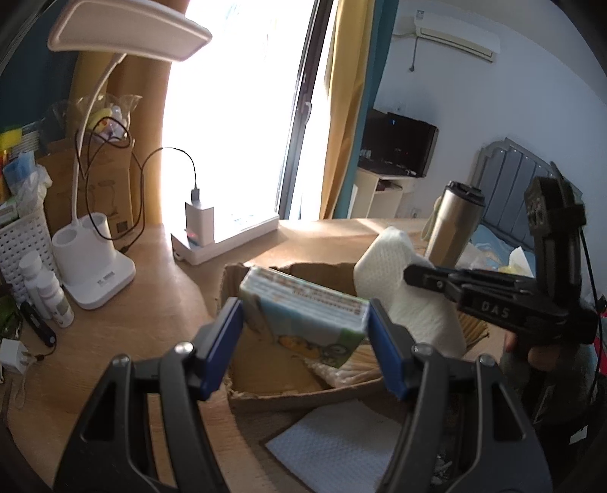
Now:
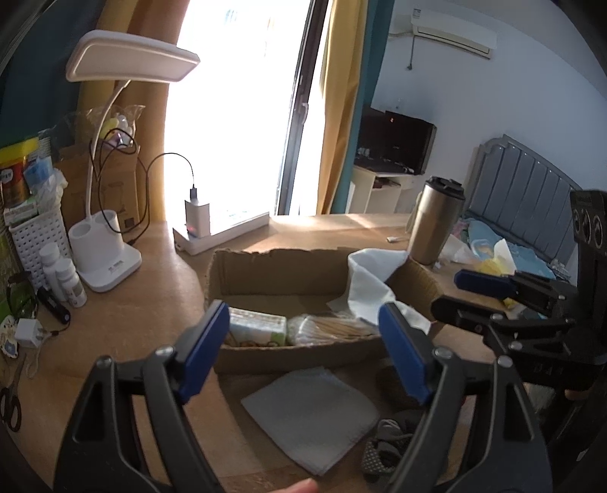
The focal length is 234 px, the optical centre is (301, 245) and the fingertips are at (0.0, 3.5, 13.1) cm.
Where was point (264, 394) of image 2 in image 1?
[290, 435]
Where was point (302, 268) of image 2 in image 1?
[325, 283]
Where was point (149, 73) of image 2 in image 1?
[149, 46]
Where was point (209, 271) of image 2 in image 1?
[219, 288]
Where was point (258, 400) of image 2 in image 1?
[284, 441]
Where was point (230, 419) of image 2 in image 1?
[254, 464]
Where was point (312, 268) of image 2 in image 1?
[336, 283]
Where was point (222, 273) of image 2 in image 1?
[234, 289]
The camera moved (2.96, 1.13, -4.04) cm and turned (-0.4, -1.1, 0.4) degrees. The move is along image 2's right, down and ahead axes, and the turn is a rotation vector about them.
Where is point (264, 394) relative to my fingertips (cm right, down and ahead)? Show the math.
In image 1: (290, 435)
Lens distortion: too large to triangulate
Estimated depth: about 17.9 cm
Right of the camera: about -3.4 cm
Down from the camera: about 13.7 cm
Offset = (right, down, depth) - fingertips = (-3.4, 13.7, 17.9) - (0.0, 3.5, 13.1) = (-3.4, 10.2, 4.8) cm
If I closed now, would that point be between the fingertips? no
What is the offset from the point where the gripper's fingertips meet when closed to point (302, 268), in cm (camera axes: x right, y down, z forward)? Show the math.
In image 1: (325, 283)
Lens distortion: small
Corrected for the turn = (325, 283) rotated by (0.4, 1.1, -0.4) degrees = (330, 281)
Disparity in x = 330 - 302 = 28 px
Pixels from centre = 330 - 301 = 29 px
Depth = (focal length * move right - pixels from centre * move ahead) / disparity = (234 * 2.96 - 29 * (-4.04)) / 28 = (692.64 - (-117.16)) / 28 = 809.8 / 28 = 28.9 cm
Right of the camera = (x - centre x) * depth / focal length = (302 - 301) * 28.9 / 234 = 0.1 cm
Down from the camera = (y - centre y) * depth / focal length = (268 - 245) * 28.9 / 234 = 2.8 cm
Offset = (right, down, depth) - fingertips = (0.1, 2.8, 28.9) - (0.0, 3.5, 13.1) = (0.1, -0.7, 15.8) cm
If I closed now, would that point be between the fingertips? no
